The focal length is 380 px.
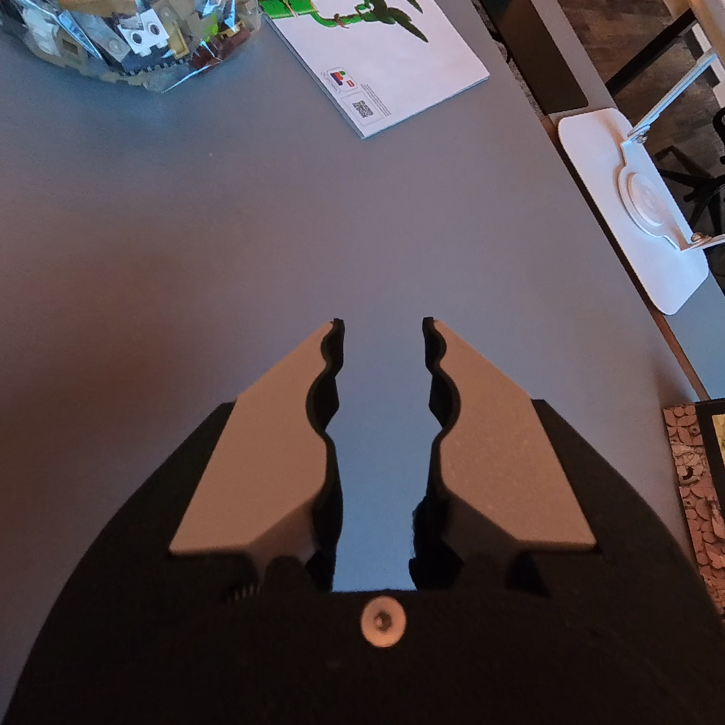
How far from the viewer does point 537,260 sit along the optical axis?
0.30 meters

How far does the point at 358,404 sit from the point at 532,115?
336 millimetres

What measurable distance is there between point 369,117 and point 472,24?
196 mm

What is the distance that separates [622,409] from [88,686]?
345 mm

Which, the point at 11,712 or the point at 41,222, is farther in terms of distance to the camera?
the point at 41,222

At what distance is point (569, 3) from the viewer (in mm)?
2137

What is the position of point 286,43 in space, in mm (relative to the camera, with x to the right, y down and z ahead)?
(-47, -204, 246)

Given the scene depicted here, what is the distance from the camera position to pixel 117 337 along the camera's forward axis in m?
0.17

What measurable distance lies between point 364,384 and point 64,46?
7.66 inches

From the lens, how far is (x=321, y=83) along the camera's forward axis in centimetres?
24.8

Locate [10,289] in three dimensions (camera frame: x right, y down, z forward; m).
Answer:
(-0.135, -0.028, 0.158)

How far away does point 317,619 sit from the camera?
0.169ft

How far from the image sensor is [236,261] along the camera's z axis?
0.20 m

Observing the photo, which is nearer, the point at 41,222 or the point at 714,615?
the point at 714,615

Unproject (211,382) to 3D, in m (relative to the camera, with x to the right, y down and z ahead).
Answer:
(-0.067, 0.009, 0.178)

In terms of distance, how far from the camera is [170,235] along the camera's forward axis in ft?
0.61

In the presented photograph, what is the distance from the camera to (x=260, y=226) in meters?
0.21

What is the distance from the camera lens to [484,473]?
7.4cm

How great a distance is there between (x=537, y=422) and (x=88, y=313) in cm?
17.6

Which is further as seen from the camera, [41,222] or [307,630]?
[41,222]

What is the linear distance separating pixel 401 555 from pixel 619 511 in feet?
0.49
